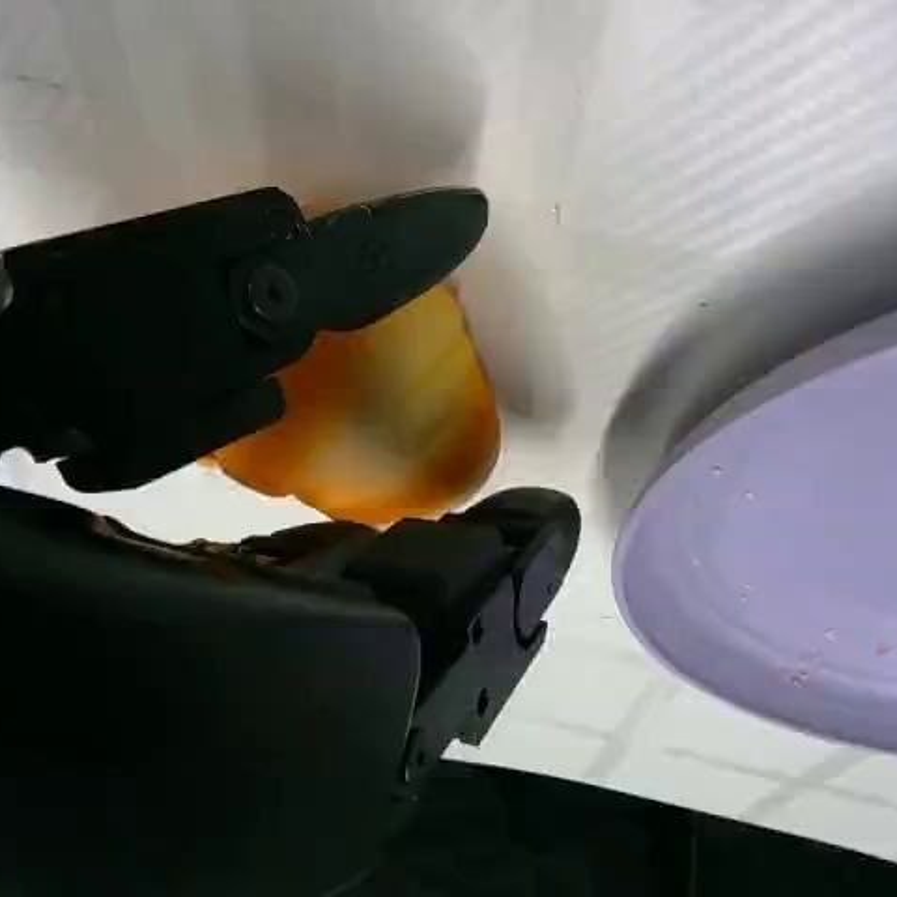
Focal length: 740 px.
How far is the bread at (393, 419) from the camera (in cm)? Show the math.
Actual size ≈ 5.9 cm
Opposite edges: (244, 485), (486, 379)
Size in the image = √((486 − 244)² + (485 − 379)²) = 264 px
Distance from the camera = focal length × actual size / size in the image = 740 × 5.9 / 264 = 16.5 cm
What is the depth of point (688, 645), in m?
0.22
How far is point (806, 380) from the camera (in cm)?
12.7
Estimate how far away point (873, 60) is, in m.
0.11
